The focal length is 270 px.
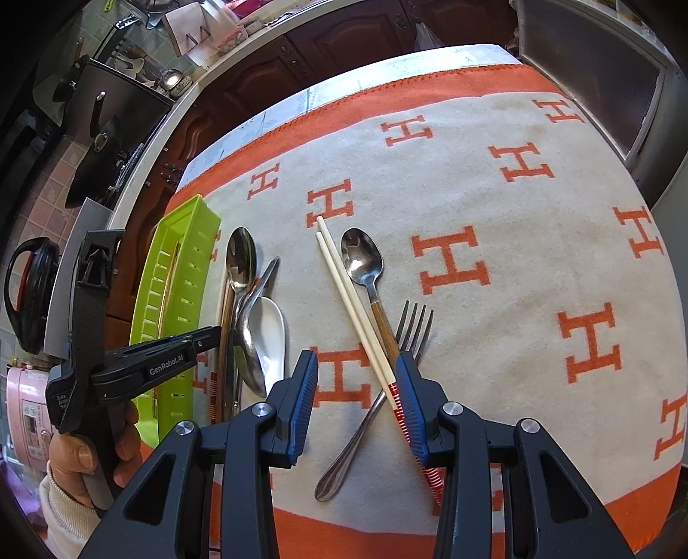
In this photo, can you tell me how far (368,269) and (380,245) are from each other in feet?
0.074

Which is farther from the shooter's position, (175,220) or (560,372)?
(175,220)

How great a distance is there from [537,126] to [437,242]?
0.168 metres

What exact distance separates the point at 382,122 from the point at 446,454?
0.287 m

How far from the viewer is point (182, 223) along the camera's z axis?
0.310m

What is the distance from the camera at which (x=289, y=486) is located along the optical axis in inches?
6.47

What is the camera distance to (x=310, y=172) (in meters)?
0.252

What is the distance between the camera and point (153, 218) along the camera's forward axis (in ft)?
1.582

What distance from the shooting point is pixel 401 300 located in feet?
0.576

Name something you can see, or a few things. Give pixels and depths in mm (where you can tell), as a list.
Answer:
- fork (412,322): 168 mm
- cream-and-orange cloth (516,257): 151 mm
- small spoon (363,257): 188 mm
- white ceramic spoon (269,330): 203 mm
- pink appliance (26,413)

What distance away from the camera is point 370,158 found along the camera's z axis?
22.5 cm

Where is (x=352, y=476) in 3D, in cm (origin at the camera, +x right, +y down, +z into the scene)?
(-0.2, 12.4, 15.1)

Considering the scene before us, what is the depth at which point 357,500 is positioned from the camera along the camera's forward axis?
14.3 centimetres

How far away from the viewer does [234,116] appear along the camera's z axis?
752mm

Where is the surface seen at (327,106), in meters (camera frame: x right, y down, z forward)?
(-0.039, -0.255, 0.287)

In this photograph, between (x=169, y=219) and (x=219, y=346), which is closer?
(x=219, y=346)

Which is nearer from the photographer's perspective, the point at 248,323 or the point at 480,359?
the point at 480,359
